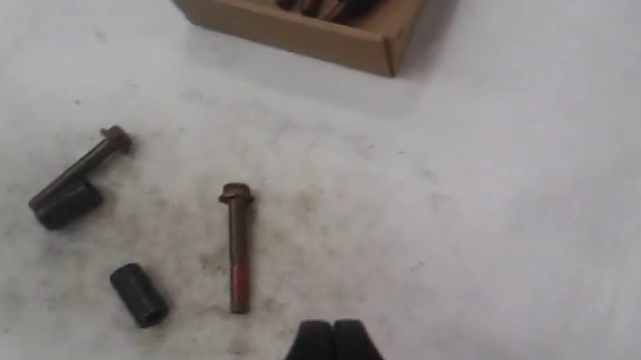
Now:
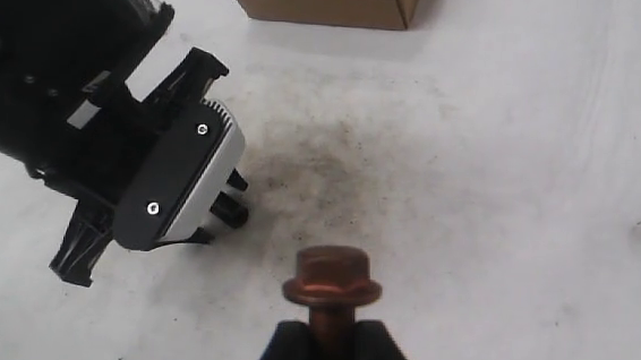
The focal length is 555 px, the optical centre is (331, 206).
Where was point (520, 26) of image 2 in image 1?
[537, 98]
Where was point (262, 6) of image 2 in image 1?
[206, 15]
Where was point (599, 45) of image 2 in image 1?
[632, 143]
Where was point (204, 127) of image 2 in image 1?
moved
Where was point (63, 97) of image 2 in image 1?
moved
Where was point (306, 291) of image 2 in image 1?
moved
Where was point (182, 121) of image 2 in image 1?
moved
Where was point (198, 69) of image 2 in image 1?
moved
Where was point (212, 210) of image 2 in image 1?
[121, 301]
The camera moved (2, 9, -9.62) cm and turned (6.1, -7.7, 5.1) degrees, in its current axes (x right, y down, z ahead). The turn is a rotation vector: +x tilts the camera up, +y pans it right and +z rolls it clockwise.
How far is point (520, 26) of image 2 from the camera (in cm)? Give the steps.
Match in image 1: (537, 98)
Lens distortion: small
Without the rotation = (537, 98) rotated by (-6.1, 7.7, -5.1) degrees = (614, 132)
Shift in y = 132 − 26 = 106 px
Pixels from centre = 132 − 206 = -74 px
Depth = (focal length × move down − pixels from centre × move ahead) / shift = (555 × 9 − (-74) × (-9.62)) / 106 = (4995 − 711.88) / 106 = 4283.12 / 106 = 40.4 cm
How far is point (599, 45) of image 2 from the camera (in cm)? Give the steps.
Match in image 1: (632, 143)
Lens distortion: small
Without the rotation = (632, 143) rotated by (-6.1, 7.7, -5.1) degrees = (728, 167)
Shift in x = 728 − 599 = 129 px
Pixels from centre = 728 − 331 = 397 px
Depth = (focal length × move right − pixels from centre × move ahead) / shift = (555 × 2 − 397 × (-9.62)) / 129 = (1110 − (-3819.14)) / 129 = 4929.14 / 129 = 38.2 cm
